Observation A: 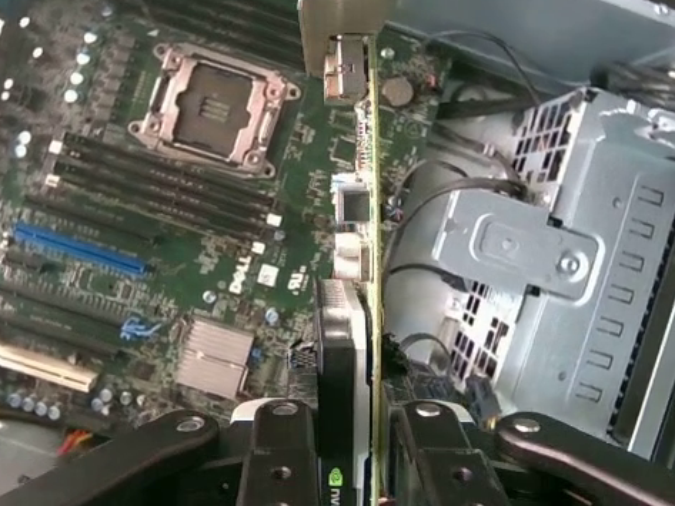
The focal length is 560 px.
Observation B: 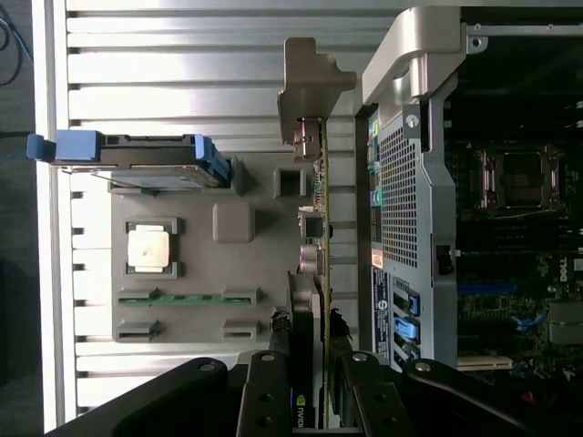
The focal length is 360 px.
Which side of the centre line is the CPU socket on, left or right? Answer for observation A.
Left
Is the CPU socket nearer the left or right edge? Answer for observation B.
Right
